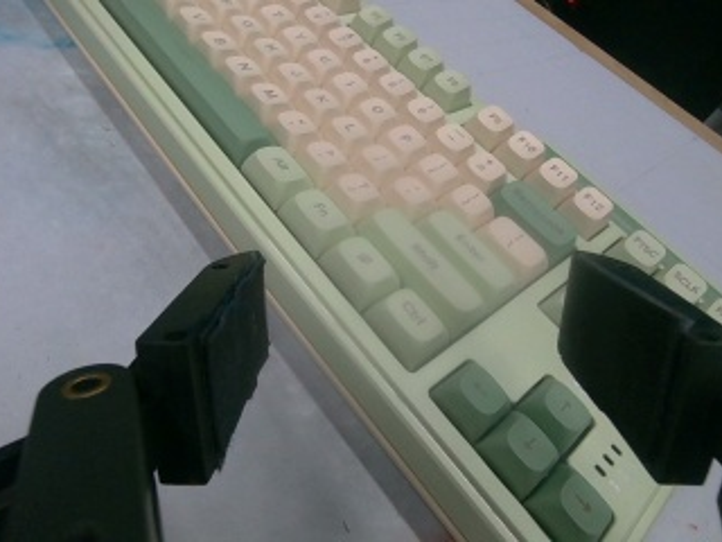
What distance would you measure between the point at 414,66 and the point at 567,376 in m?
0.155

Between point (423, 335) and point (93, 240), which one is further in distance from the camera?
point (93, 240)

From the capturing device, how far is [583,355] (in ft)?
0.301

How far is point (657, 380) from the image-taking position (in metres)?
0.072

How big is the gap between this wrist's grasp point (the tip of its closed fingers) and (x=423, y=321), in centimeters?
3.6

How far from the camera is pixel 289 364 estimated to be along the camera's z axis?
158 mm

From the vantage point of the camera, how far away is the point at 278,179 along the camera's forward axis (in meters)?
0.167

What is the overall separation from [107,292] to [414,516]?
0.115m

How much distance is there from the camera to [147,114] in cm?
19.1

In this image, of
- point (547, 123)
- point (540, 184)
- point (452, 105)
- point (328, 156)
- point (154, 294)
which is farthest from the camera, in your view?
point (547, 123)

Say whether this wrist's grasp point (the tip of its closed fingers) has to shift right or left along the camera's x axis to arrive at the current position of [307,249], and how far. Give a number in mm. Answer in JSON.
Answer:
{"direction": "left", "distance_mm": 29}

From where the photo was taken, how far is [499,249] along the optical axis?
17.6 cm

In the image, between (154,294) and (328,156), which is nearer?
(154,294)

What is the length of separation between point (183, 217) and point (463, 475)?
0.129m

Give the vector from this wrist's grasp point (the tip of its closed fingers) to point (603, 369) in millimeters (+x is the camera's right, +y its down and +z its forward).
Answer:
(31, 11, -27)

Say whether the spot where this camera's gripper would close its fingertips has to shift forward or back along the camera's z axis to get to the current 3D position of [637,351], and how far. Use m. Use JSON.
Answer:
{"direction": "back", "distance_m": 0.035}

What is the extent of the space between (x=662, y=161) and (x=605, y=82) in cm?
9.6

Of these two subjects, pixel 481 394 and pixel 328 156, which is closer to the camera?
pixel 481 394

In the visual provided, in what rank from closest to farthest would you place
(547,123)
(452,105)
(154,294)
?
(154,294)
(452,105)
(547,123)

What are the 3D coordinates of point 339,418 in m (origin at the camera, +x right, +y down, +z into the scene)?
(-0.007, 0.046, 0.151)

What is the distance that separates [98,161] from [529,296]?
0.167 metres

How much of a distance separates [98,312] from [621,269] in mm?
142

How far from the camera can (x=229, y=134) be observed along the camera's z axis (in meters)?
0.177

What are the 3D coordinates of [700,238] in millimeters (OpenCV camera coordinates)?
(201, -19, 282)

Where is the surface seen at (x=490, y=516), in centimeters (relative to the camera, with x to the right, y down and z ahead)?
(3.4, 6.3, 12.5)

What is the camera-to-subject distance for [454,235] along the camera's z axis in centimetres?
17.2

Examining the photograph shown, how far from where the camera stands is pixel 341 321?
148mm
